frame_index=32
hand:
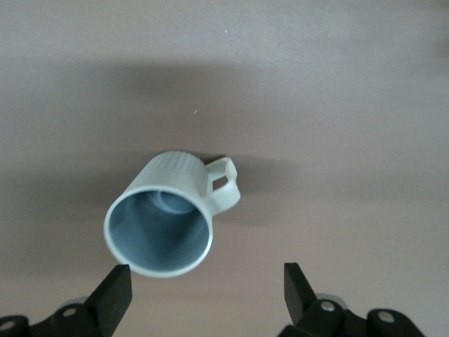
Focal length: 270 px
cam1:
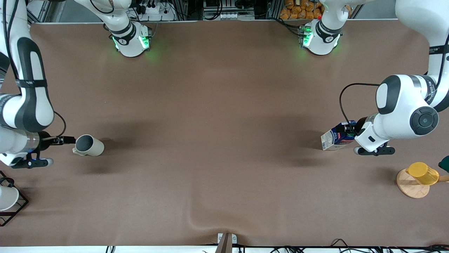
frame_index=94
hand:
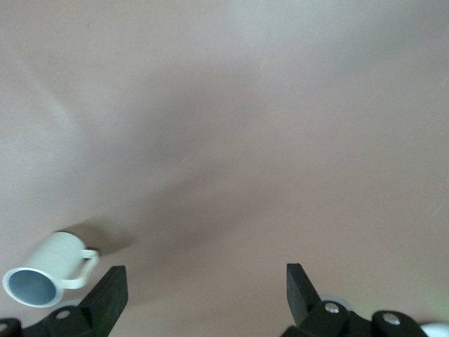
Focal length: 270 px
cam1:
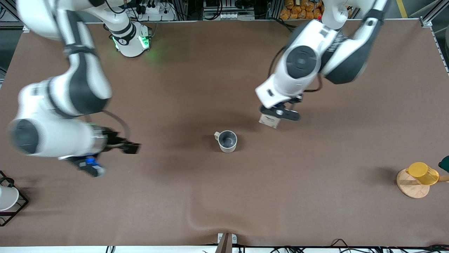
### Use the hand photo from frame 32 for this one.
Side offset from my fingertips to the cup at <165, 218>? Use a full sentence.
The left/right gap between the gripper fingers and the cup at <165, 218> measures 54 millimetres left.

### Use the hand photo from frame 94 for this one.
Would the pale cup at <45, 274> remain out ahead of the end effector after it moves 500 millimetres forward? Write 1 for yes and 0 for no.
0

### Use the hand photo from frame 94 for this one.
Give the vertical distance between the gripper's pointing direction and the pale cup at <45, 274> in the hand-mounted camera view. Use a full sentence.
In the tool frame, the up-or-down offset from the tool line to the pale cup at <45, 274> is 128 millimetres down.

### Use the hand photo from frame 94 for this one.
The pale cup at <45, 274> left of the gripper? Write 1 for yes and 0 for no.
1

